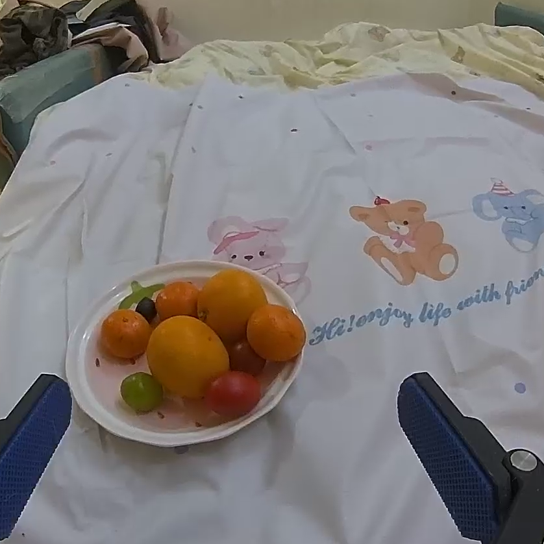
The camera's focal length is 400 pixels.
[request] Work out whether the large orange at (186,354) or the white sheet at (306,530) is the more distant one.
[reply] large orange
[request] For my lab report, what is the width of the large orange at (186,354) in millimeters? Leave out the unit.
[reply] 55
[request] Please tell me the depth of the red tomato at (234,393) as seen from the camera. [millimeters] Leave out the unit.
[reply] 261
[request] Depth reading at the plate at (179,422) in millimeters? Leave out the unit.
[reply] 281
